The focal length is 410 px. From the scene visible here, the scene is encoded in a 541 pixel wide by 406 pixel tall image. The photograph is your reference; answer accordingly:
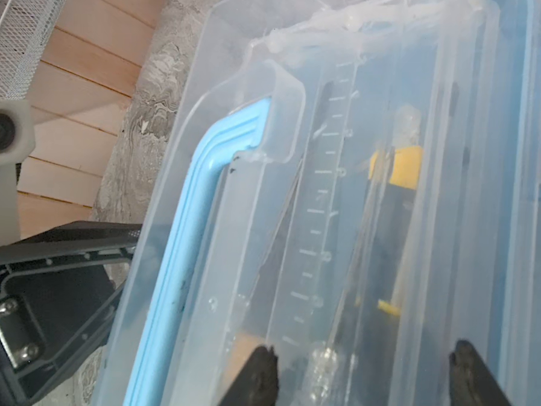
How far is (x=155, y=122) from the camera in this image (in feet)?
1.91

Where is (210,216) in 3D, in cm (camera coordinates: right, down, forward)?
(-2.5, 0.5, 19.4)

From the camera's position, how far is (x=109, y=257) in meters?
0.23

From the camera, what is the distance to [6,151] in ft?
0.79

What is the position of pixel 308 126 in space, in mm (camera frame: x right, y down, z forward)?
(15, -28, 158)

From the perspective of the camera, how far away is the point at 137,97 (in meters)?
0.67

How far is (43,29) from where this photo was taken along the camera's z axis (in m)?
0.59

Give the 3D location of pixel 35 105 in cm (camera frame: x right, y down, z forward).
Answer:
(-35.2, -14.8, 69.7)

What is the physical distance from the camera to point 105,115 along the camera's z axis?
753 mm

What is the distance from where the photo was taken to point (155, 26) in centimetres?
77.1

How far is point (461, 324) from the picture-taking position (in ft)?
0.37

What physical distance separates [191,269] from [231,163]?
0.05 meters

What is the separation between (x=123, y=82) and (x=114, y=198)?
0.24m

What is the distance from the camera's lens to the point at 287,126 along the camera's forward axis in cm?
16.4
